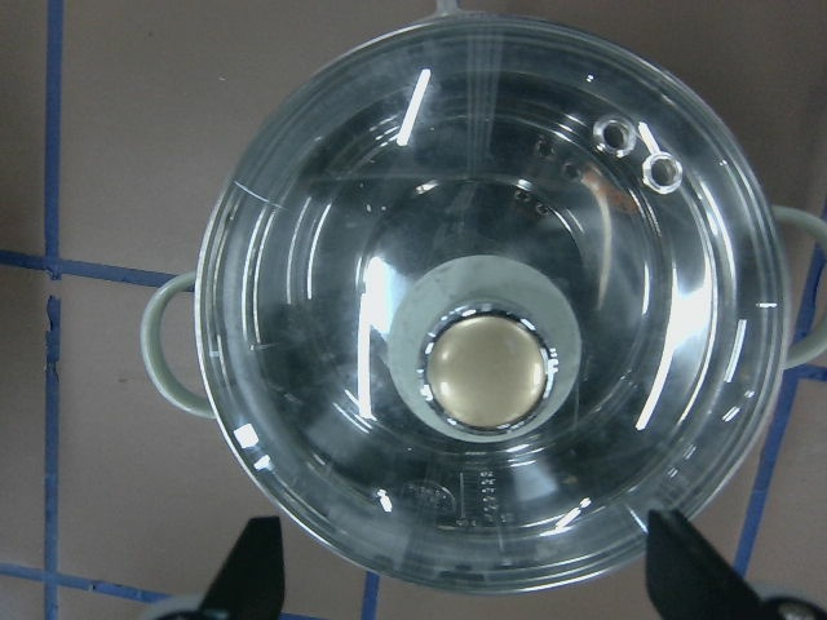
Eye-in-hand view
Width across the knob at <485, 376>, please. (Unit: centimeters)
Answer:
approx. 3.8 centimeters
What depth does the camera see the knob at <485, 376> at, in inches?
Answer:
approx. 7.5 inches
